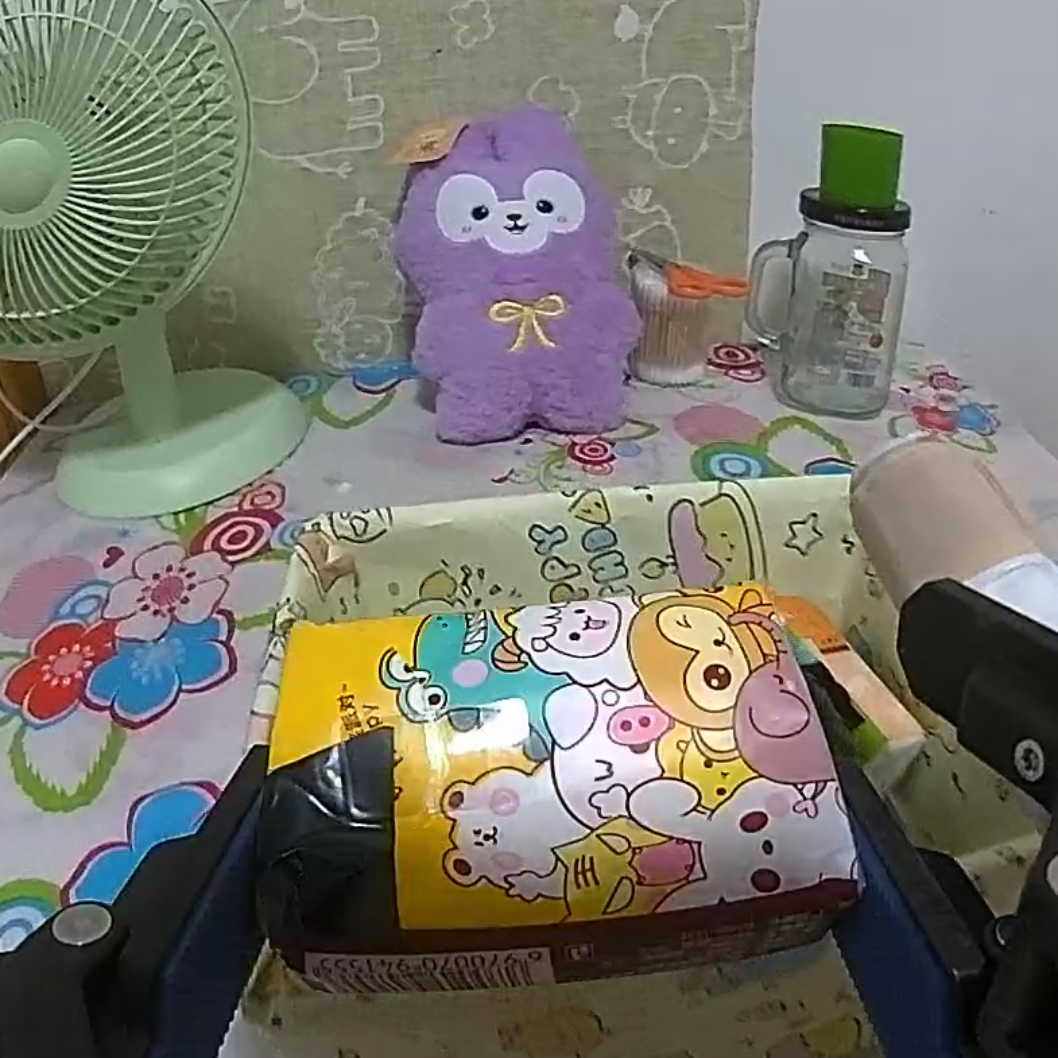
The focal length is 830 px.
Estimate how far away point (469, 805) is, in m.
0.097
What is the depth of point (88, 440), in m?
0.481
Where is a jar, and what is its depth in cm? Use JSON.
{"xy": [836, 301], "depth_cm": 47.8}
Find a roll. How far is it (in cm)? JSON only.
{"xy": [944, 533], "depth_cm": 12.1}
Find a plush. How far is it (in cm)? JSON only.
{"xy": [519, 276], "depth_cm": 46.6}
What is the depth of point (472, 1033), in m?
0.134
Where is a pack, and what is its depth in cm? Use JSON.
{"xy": [558, 787], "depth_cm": 9.8}
